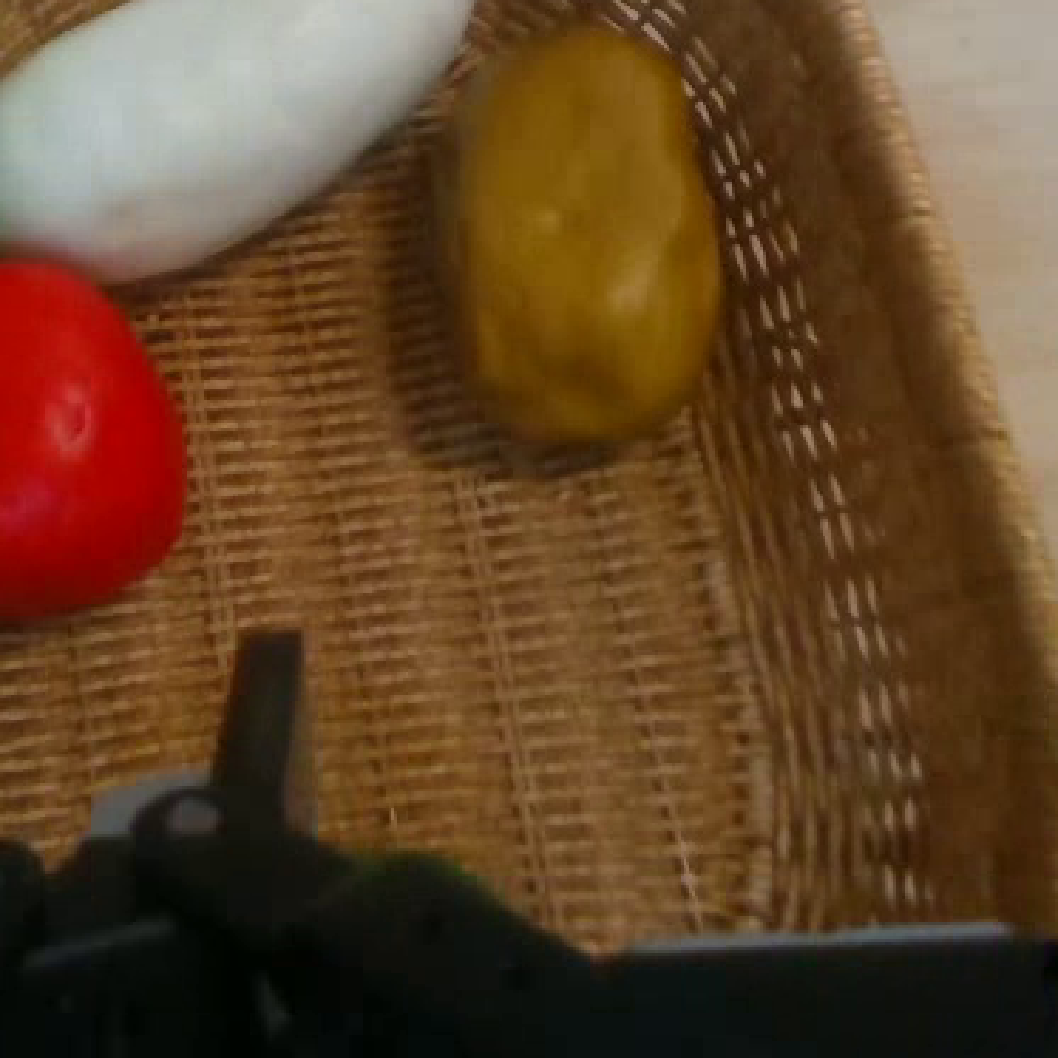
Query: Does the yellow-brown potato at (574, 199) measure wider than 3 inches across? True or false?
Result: false
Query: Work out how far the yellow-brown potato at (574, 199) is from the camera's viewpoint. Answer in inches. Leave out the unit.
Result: 13.8
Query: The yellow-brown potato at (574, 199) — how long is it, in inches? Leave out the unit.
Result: 3.4
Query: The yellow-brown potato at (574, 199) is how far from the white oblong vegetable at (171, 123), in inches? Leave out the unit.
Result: 3.4
